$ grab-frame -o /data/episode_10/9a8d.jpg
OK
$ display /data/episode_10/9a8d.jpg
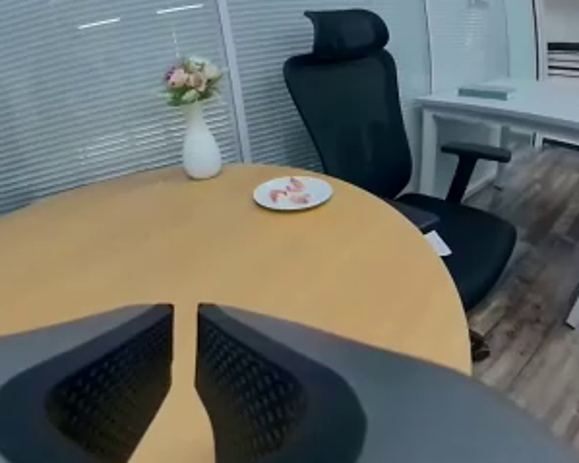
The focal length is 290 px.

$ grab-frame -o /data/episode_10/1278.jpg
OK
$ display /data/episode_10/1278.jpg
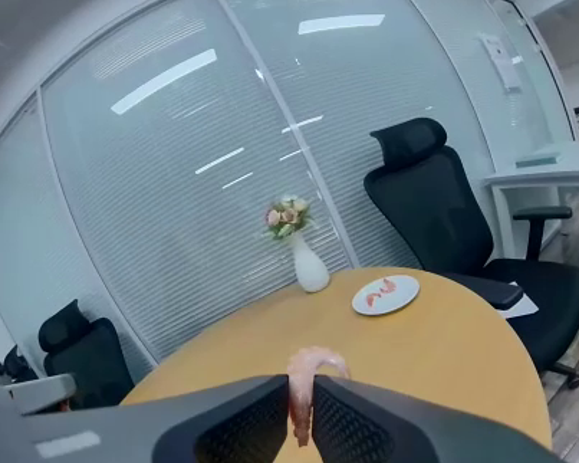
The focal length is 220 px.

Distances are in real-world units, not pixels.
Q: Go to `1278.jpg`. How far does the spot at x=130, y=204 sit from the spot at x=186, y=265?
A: About 384 millimetres.
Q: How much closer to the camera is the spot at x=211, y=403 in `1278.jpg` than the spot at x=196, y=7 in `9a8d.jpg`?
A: 680 millimetres.
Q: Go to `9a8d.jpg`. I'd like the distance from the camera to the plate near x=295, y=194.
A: About 606 millimetres.
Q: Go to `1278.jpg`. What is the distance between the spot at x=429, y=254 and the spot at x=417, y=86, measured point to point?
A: About 906 millimetres.
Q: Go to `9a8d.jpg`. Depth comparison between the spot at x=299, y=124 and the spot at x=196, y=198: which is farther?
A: The spot at x=299, y=124.
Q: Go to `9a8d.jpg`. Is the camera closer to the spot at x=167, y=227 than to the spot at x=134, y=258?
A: No.
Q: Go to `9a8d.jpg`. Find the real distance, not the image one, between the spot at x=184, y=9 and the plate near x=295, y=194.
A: About 718 millimetres.
